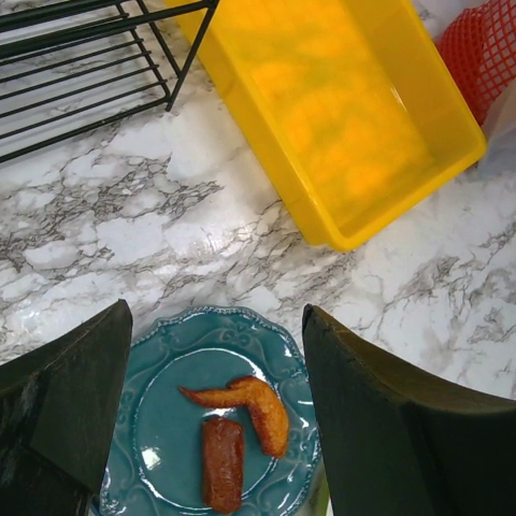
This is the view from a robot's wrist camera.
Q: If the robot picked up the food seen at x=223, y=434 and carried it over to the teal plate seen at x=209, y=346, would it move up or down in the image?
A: up
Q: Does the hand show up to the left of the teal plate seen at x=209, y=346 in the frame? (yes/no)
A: no
